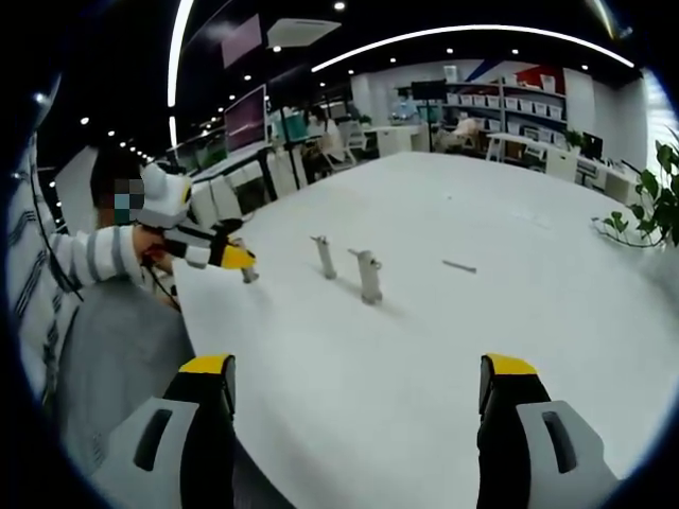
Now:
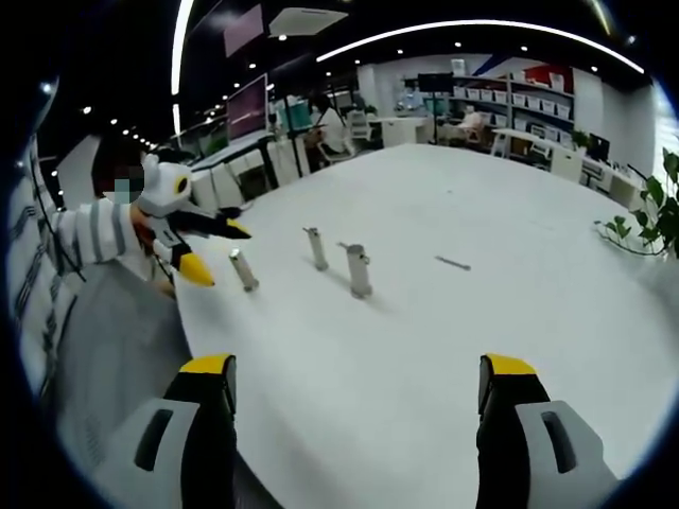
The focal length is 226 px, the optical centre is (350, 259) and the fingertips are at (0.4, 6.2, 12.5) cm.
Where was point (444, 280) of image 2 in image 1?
[451, 284]
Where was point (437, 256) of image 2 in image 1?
[443, 260]
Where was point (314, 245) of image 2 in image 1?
[322, 254]
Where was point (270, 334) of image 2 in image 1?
[279, 341]
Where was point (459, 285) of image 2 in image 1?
[465, 288]
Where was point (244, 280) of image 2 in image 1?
[251, 289]
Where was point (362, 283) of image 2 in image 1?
[372, 289]
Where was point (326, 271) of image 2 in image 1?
[335, 280]
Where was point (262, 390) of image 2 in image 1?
[261, 393]
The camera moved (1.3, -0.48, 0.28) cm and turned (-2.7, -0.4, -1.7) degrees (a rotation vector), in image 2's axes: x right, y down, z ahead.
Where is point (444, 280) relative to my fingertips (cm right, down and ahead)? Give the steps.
In image 1: (451, 284)
Lens distortion: small
Without the rotation = (451, 284) rotated by (2.7, 0.4, 1.7) degrees = (452, 276)
Shift in x = 452 - 444 = 8 px, too small to triangulate
Depth ≈ 27.0 cm
Right of the camera ≈ 12.0 cm
Down from the camera ≈ 2.7 cm
Offset = (right, down, depth) - fingertips = (12.0, 2.7, 27.0) - (0.4, 6.2, 12.5) = (11.6, -3.5, 14.5) cm
Between the fingers? no
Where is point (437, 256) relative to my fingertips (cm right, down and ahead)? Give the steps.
In image 1: (443, 260)
Lens distortion: small
Without the rotation = (443, 260) rotated by (2.7, 0.4, 1.7) degrees = (445, 252)
Shift in x = 445 - 437 = 8 px, too small to triangulate
Depth ≈ 31.0 cm
Right of the camera ≈ 12.6 cm
Down from the camera ≈ -0.5 cm
Offset = (right, down, depth) - fingertips = (12.6, -0.5, 31.0) - (0.4, 6.2, 12.5) = (12.2, -6.7, 18.5) cm
Between the fingers? no
